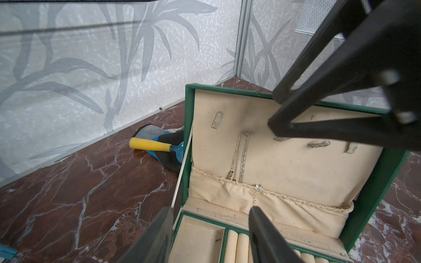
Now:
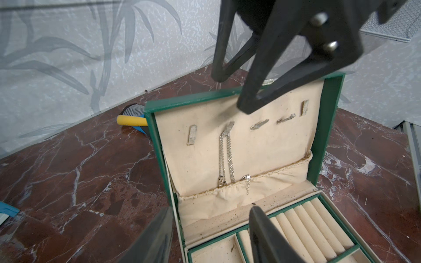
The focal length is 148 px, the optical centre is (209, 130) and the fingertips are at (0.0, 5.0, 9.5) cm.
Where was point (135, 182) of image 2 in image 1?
[146, 222]
